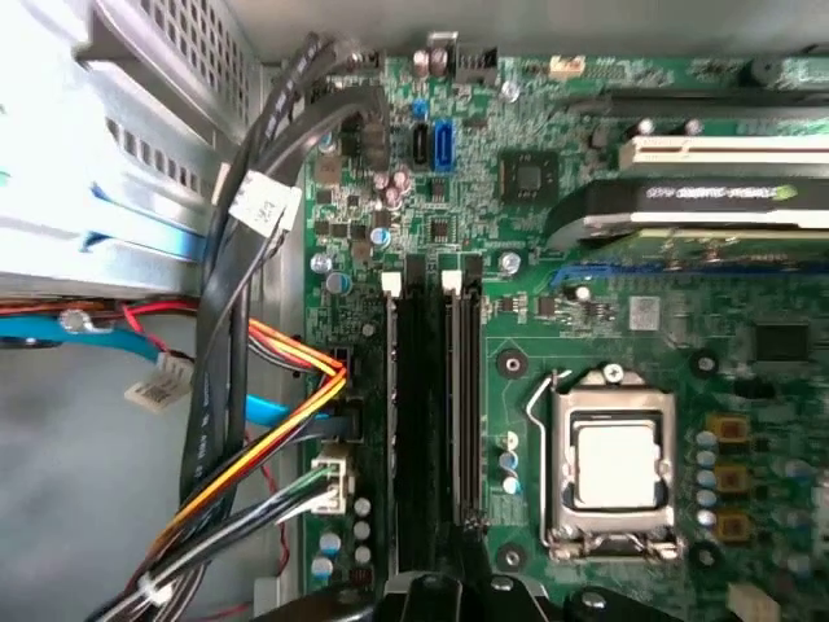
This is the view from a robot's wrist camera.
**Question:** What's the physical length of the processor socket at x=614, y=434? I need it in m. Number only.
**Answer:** 0.071

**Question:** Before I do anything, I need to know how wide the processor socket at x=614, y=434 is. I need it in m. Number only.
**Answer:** 0.046

